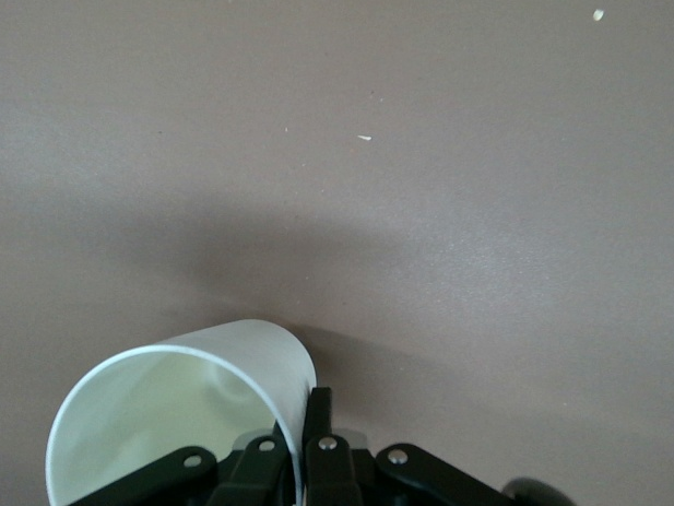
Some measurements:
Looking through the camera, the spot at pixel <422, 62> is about 207 mm away.
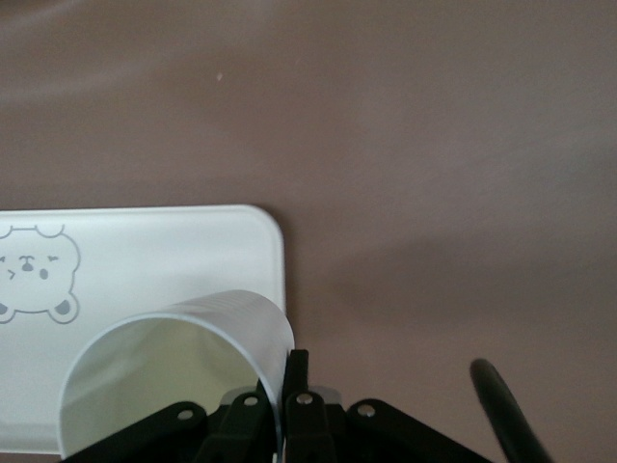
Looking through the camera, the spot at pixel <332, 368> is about 314 mm away.
